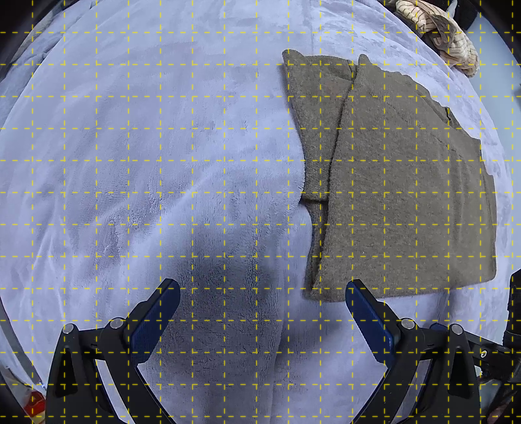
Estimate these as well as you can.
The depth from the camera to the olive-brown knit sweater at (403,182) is 16.1 cm.
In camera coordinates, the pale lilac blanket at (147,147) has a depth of 14.2 cm.
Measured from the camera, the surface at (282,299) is 14.5 cm away.
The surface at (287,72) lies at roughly 15.3 cm from the camera.
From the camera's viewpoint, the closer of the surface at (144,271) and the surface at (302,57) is the surface at (144,271).
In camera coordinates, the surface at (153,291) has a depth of 12.3 cm.
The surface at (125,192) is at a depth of 13.5 cm.
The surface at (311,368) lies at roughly 14.3 cm from the camera.
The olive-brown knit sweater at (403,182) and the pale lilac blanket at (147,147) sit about 24.0 cm from each other.
